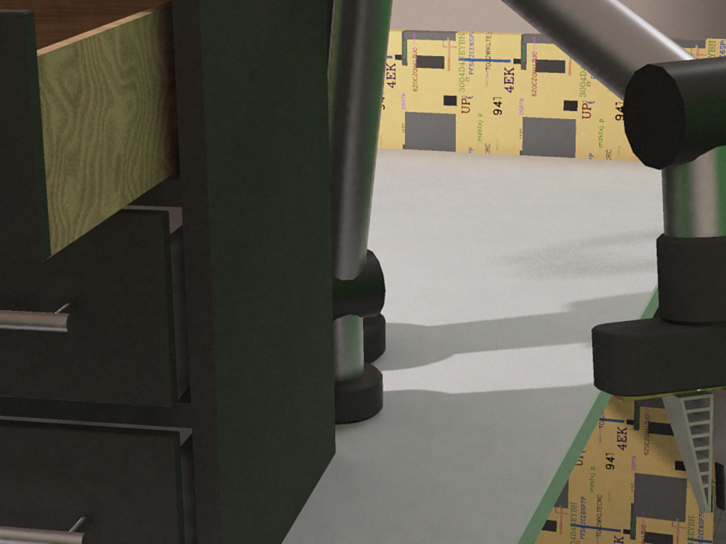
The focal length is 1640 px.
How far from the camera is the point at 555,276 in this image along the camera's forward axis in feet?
6.02

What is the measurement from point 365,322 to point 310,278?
337 mm

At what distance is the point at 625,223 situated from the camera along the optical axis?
205.7 cm

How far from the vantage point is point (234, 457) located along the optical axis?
3.459 ft

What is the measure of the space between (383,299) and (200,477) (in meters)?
0.41

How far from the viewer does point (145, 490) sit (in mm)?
1025

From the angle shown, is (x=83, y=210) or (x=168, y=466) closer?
(x=83, y=210)

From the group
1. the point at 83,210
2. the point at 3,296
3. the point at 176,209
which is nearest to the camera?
the point at 83,210

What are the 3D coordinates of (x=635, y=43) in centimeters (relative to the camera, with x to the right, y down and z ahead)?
(16.0, -13.4, 96.4)

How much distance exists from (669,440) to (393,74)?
2.292 ft

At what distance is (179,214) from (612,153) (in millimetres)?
1224

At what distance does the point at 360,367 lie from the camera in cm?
142.1

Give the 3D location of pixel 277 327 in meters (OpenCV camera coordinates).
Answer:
(-0.060, 0.039, 1.147)

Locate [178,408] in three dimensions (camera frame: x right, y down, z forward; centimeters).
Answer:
(-11.4, 8.5, 101.8)

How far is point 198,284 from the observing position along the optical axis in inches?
39.03

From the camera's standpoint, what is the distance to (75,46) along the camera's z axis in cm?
83.4

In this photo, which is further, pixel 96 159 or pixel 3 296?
pixel 3 296

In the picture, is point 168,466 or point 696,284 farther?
point 168,466

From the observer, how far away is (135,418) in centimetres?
102.6

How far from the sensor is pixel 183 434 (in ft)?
4.39

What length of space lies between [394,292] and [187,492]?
757 mm

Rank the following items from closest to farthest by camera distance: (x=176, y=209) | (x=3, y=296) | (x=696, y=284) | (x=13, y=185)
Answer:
1. (x=13, y=185)
2. (x=696, y=284)
3. (x=3, y=296)
4. (x=176, y=209)

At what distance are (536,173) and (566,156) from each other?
0.392 ft
